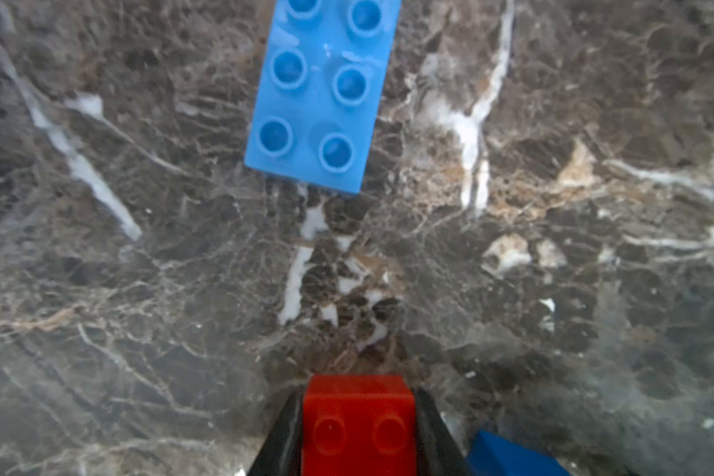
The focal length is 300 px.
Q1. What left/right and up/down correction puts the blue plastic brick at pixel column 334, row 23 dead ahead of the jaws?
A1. Left by 5 mm, then up by 99 mm

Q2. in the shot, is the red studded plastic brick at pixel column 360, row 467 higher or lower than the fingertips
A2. Lower

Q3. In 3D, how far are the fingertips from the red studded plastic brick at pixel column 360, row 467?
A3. 19 mm

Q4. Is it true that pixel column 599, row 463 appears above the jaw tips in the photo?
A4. No

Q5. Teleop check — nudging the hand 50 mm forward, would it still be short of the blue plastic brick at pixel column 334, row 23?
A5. No

